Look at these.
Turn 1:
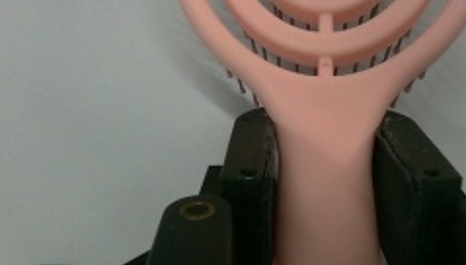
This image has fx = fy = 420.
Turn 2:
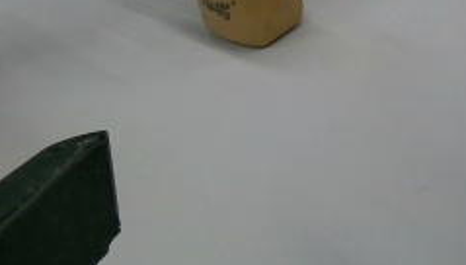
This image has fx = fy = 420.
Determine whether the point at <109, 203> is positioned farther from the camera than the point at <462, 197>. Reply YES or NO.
NO.
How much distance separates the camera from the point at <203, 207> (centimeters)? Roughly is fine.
The point at <203, 207> sits about 22 cm away.
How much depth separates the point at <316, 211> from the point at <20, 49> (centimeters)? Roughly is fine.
Something like 21 cm.
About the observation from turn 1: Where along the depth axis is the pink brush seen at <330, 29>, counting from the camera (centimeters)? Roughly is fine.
Roughly 8 cm.
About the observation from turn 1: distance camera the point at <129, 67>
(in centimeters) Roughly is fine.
That's 13 cm.
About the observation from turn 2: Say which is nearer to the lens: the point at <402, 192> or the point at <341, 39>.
The point at <402, 192> is in front.
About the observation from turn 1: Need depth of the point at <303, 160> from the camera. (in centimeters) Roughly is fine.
8 cm.
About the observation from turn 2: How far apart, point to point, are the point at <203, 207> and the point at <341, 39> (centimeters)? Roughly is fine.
Looks like 17 cm.
